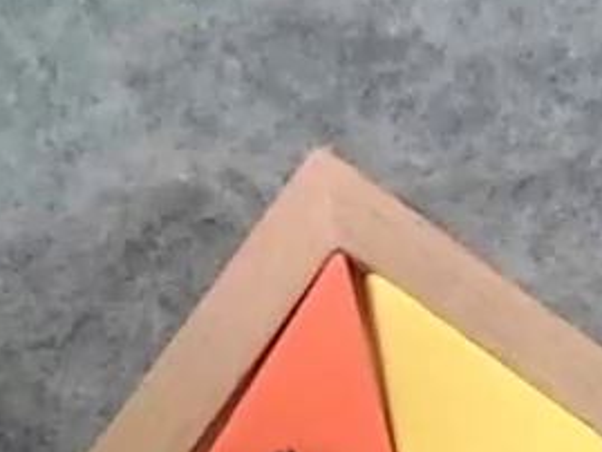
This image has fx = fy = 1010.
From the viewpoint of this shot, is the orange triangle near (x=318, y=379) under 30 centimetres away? Yep
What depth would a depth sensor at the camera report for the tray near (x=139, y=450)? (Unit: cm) 12.5
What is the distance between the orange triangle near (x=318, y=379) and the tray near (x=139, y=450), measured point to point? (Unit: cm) 2.4
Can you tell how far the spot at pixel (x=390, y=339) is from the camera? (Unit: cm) 12.8
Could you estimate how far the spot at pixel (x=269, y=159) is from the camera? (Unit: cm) 13.9
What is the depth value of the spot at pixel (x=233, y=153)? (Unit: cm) 13.8
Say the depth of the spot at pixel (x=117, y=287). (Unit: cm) 13.3
